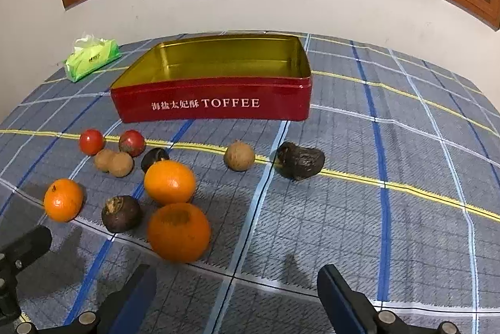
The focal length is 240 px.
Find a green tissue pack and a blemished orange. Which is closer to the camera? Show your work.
Green tissue pack: pixel (91, 53), depth ≈ 41.0 cm
Blemished orange: pixel (179, 232), depth ≈ 14.5 cm
Compare the depths: 14.5 < 41.0
Closer: blemished orange
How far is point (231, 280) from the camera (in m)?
0.154
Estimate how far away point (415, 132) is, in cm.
23.3
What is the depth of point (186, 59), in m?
0.360
